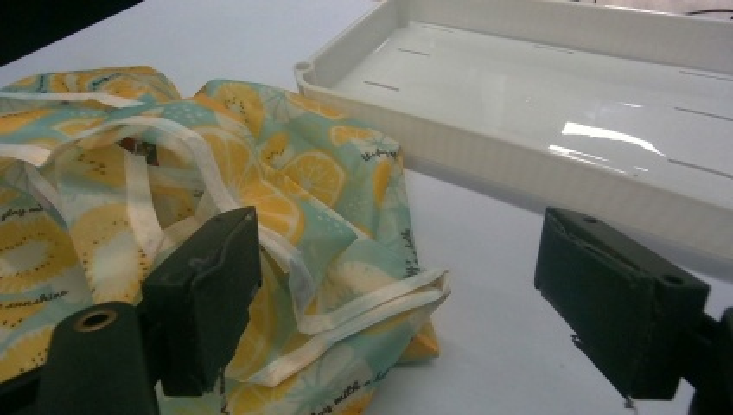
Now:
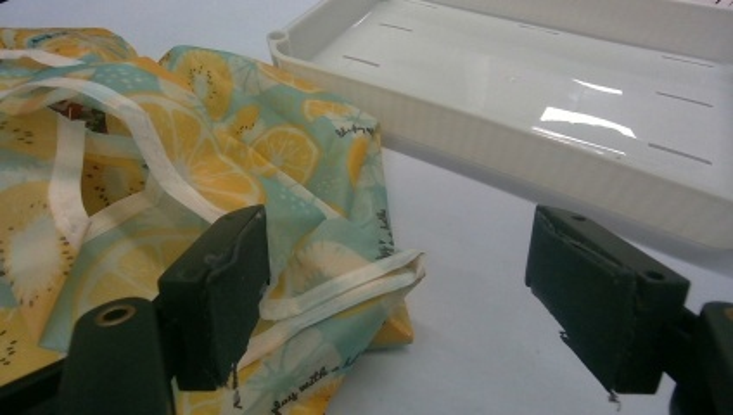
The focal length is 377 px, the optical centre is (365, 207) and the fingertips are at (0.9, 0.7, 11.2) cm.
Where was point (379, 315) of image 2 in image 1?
[407, 331]
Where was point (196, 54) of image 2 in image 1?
[229, 86]
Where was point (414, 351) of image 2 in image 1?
[440, 365]
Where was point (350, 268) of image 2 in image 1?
[378, 286]
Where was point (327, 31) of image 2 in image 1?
[349, 59]
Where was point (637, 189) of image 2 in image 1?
[657, 205]
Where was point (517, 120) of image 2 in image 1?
[535, 139]
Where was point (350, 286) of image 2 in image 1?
[379, 301]
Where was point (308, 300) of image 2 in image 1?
[340, 315]
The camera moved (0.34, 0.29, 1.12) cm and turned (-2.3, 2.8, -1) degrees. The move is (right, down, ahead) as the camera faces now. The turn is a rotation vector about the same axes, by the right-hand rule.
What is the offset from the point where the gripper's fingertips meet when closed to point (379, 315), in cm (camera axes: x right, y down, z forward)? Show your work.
Same point in image 1: (407, 331)
Lens distortion: small
With the camera's turn undone = (407, 331) rotated by (2.3, -2.8, 1) degrees = (386, 315)
Parallax in x = 386 - 379 = 7 px, too small to triangulate
Estimated depth: about 14.9 cm
Right of the camera = (x - centre x) * depth / focal length = (379 - 365) * 14.9 / 377 = 0.6 cm
Down from the camera = (y - centre y) * depth / focal length = (315 - 207) * 14.9 / 377 = 4.3 cm
Offset = (right, down, depth) - fingertips = (0.6, 4.3, 14.9) - (0.9, 0.7, 11.2) = (-0.3, 3.6, 3.7) cm
Between the fingers? no
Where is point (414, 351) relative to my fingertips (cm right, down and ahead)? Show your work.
Same point in image 1: (440, 365)
Lens distortion: small
With the camera's turn undone = (440, 365) rotated by (2.3, -2.8, 1) degrees = (417, 347)
Parallax in y = 347 - 351 = -4 px, too small to triangulate
Estimated depth: about 17.4 cm
Right of the camera = (x - centre x) * depth / focal length = (414 - 365) * 17.4 / 377 = 2.3 cm
Down from the camera = (y - centre y) * depth / focal length = (351 - 207) * 17.4 / 377 = 6.6 cm
Offset = (right, down, depth) - fingertips = (2.3, 6.6, 17.4) - (0.9, 0.7, 11.2) = (1.4, 5.9, 6.2) cm
Between the fingers? no
